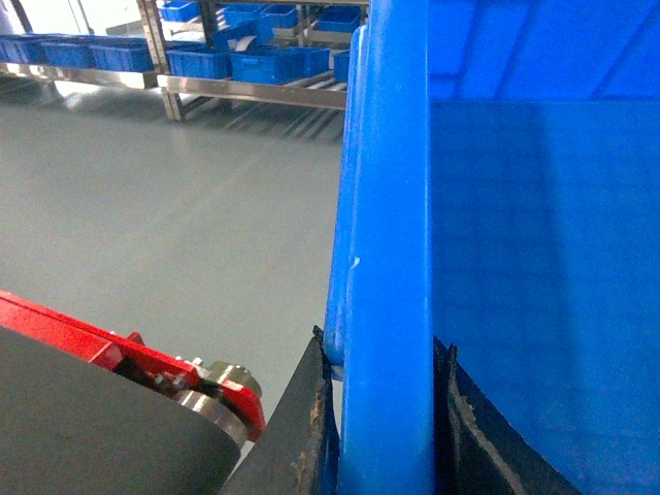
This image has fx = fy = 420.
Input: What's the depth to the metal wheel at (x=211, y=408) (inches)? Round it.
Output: 15 in
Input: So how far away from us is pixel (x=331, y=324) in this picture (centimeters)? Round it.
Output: 9 cm
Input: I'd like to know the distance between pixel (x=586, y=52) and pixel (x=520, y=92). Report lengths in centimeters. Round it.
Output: 4 cm
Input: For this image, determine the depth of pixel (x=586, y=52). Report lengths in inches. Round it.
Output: 9 in
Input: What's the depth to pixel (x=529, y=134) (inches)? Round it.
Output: 11 in
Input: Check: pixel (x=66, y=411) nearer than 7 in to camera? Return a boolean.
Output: false
